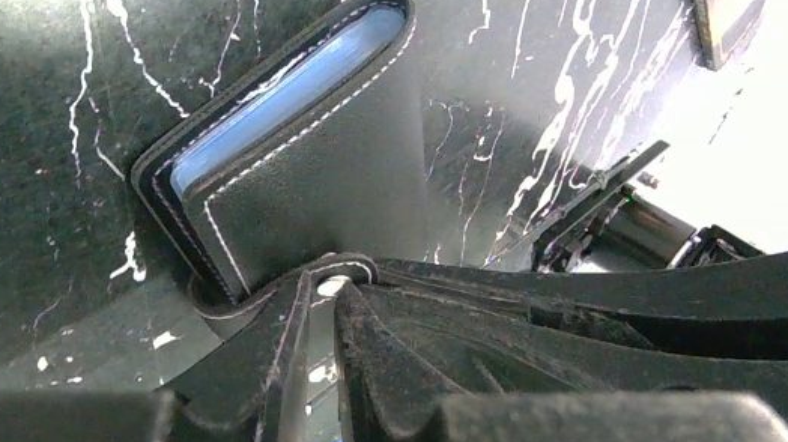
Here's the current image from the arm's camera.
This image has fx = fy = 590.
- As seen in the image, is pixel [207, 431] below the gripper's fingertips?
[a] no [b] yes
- b
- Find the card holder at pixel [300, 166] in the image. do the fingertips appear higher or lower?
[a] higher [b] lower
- b
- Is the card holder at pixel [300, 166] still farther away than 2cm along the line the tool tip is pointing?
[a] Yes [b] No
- b
